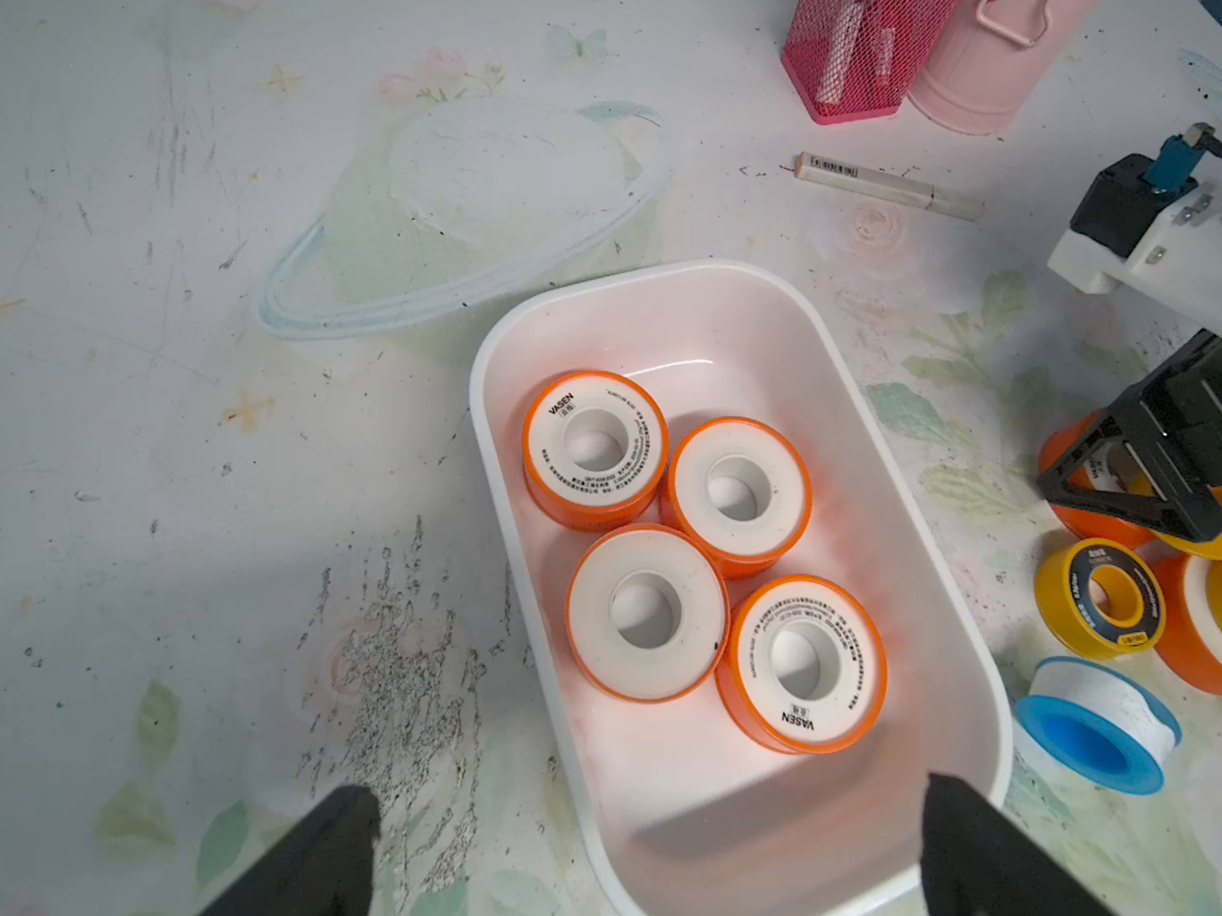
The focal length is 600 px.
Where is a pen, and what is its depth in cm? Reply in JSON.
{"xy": [885, 184], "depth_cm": 40.0}
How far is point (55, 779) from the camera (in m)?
0.237
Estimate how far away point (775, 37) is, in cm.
45.6
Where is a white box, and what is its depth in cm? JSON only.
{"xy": [735, 331], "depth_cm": 31.9}
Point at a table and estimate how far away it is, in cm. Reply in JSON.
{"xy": [180, 339], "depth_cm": 31.0}
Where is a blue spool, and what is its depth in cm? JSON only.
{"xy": [1094, 727], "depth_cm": 24.9}
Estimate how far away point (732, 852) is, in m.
0.252
